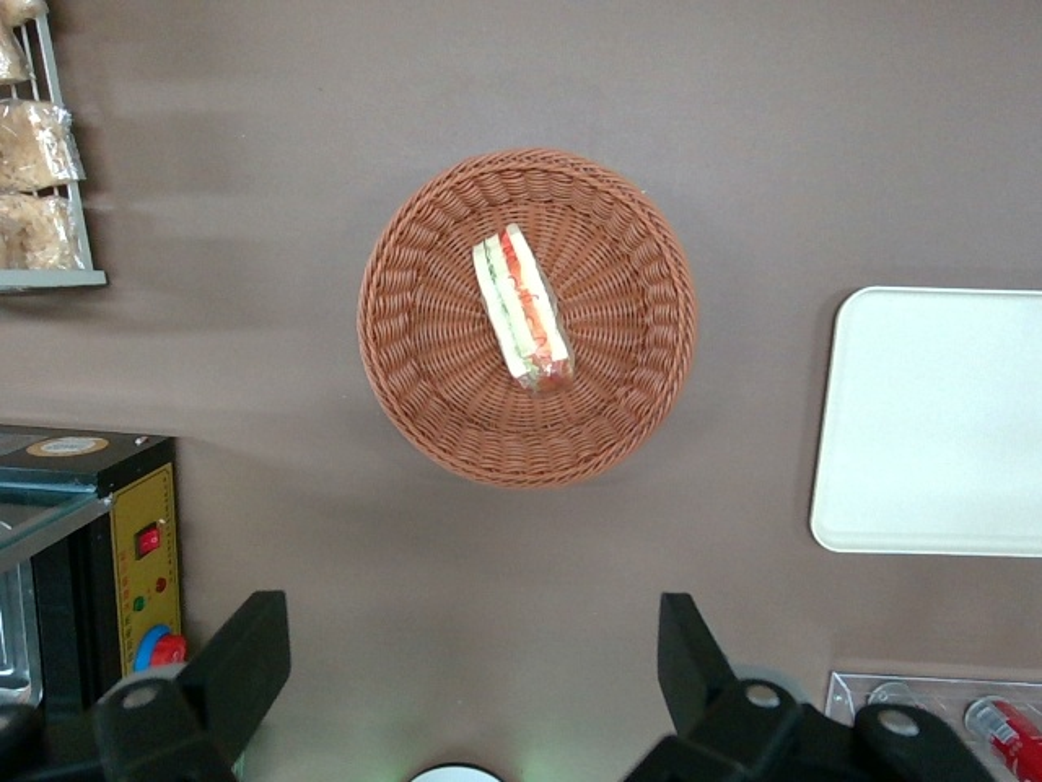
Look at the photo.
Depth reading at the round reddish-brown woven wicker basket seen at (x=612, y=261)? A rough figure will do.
about 57 centimeters
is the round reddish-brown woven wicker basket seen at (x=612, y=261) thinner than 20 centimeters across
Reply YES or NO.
NO
